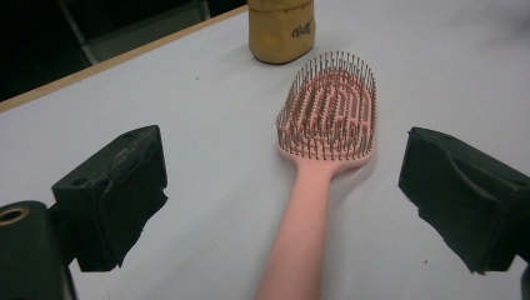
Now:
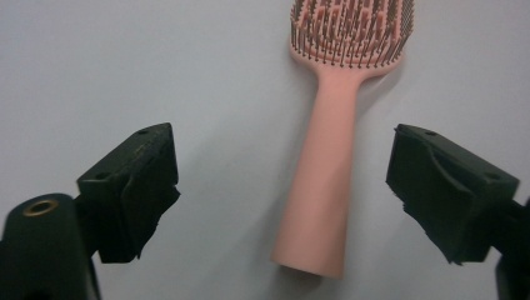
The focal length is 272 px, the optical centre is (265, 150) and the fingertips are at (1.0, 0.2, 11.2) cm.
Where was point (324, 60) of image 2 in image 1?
[302, 154]
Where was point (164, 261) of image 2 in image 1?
out of view
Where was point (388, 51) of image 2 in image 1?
[360, 145]
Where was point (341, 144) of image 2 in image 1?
[315, 223]
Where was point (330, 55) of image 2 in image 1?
[308, 150]
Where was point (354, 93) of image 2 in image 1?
[328, 179]
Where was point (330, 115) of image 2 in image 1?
[306, 198]
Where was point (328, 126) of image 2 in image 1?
[303, 208]
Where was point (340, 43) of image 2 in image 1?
[317, 141]
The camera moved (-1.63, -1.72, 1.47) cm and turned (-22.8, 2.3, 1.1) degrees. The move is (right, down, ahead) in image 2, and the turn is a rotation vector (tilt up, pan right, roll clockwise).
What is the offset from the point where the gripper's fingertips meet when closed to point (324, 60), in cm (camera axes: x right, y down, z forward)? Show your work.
Same point in image 1: (302, 154)
Lens distortion: small
Corrected for the turn = (302, 154) rotated by (22.8, -2.3, -1.1) degrees = (292, 40)
Disparity in x = 292 - 324 = -32 px
Pixels from centre = 292 - 265 = 27 px
Depth = (focal length × move right - pixels from centre × move ahead) / disparity = (272 × (-1.63) - 27 × 1.47) / (-32) = (-443.36 - 39.69) / (-32) = -483.05 / (-32) = 15.1 cm
Right of the camera = (x - centre x) × depth / focal length = (324 - 265) × 15.1 / 272 = 3.3 cm
Down from the camera = (y - centre y) × depth / focal length = (60 - 150) × 15.1 / 272 = -5.0 cm
Offset = (right, down, depth) - fingertips = (3.3, -5.0, 15.1) - (1.0, 0.2, 11.2) = (2.3, -5.2, 3.9) cm
Is that point where the fingertips would close? no
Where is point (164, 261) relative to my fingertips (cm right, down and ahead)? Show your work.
Same point in image 1: out of view, so can't triangulate
Depth ≈ 13.5 cm
Right of the camera = (x - centre x) × depth / focal length = (164 - 265) × 13.5 / 272 = -5.0 cm
Down from the camera = (y - centre y) × depth / focal length = (261 - 150) × 13.5 / 272 = 5.5 cm
Offset = (right, down, depth) - fingertips = (-5.0, 5.5, 13.5) - (1.0, 0.2, 11.2) = (-6.0, 5.3, 2.3) cm
Is that point where the fingertips would close? no
